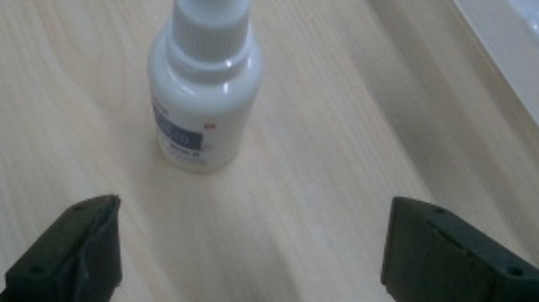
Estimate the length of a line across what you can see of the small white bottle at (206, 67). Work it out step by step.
True size ≈ 2.9 cm
Edge pixels: (150, 67), (262, 67)
Size in the image = 262 − 150 = 112 px
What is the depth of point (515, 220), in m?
0.16
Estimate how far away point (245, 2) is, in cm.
9.1
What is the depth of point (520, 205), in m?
0.16
